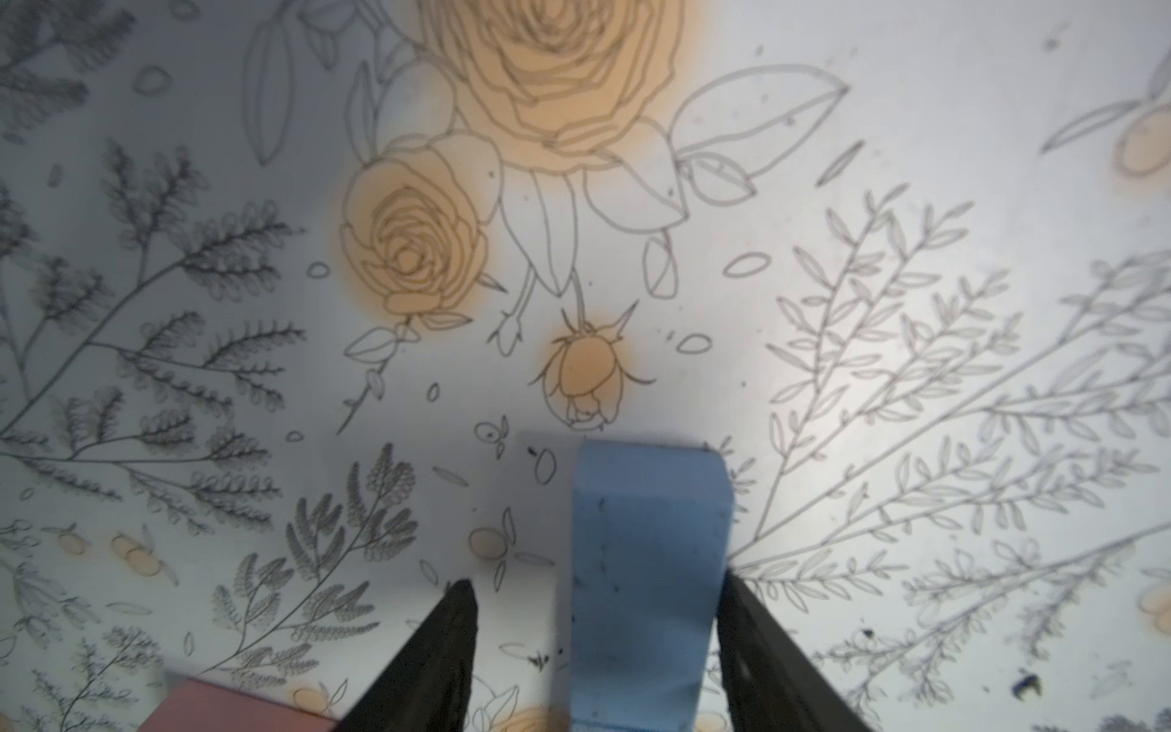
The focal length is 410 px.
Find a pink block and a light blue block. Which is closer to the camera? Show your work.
Pink block: at (201, 707), depth: about 12.3 cm
Light blue block: at (652, 496), depth: about 7.1 cm
Depths: 7.1 < 12.3
Closer: light blue block
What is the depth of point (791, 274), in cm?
7.0
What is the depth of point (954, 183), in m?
0.063
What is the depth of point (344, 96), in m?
0.067
